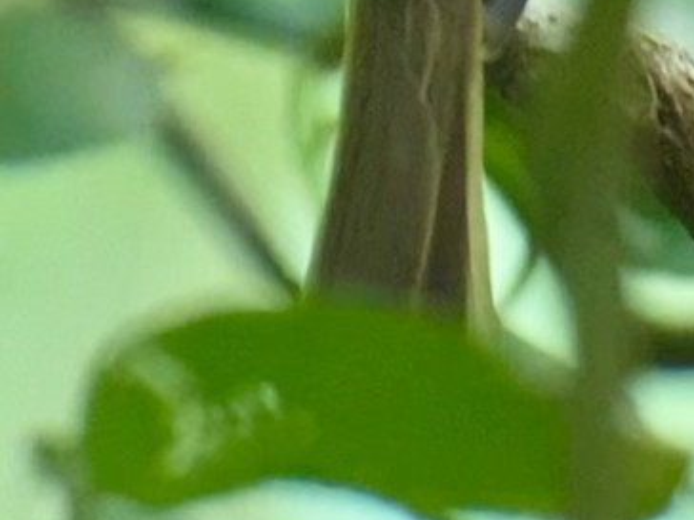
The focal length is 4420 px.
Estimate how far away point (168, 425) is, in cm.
35.7
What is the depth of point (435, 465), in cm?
35.6
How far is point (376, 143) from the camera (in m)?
0.384
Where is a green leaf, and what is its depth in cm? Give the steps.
Location: (344, 414)
Opposite edges: (92, 391), (677, 456)
Size in pixels = √((677 - 92)² + (456 - 391)²) = 589 px
Physical size ≈ 4.7 cm
Depth = focal length × physical size / size in pixels = 4420 × 4.7 / 589 = 35.3 cm
